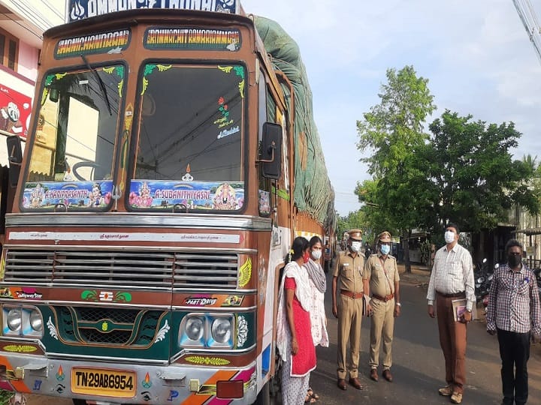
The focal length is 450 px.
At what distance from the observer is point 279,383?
488 centimetres

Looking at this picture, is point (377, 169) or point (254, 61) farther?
point (377, 169)

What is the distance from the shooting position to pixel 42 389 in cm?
291

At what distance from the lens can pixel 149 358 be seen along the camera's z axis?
2.83m

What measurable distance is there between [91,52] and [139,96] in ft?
1.93

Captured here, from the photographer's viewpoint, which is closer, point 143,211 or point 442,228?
point 143,211

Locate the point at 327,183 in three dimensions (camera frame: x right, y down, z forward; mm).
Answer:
(1321, -440, 10328)

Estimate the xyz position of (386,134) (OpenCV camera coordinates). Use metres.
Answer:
(5.92, -3.47, 22.92)

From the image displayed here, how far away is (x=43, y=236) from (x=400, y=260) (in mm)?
37471

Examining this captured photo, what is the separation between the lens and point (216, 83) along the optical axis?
3.19 meters

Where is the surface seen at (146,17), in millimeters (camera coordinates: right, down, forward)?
(-895, -1334, 3236)

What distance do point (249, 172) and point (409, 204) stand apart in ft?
42.1

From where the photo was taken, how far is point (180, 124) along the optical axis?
124 inches

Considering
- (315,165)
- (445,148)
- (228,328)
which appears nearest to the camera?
(228,328)

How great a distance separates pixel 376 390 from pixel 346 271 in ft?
4.41

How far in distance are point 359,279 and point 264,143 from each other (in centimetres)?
265

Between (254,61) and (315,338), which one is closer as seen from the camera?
(254,61)

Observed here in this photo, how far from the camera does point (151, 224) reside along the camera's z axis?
9.53ft

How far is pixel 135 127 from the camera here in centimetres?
310

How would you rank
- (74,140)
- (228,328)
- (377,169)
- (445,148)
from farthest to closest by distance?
(377,169) → (445,148) → (74,140) → (228,328)

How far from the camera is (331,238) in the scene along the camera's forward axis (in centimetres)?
2095

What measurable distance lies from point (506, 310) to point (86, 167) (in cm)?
396

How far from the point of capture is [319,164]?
7535mm
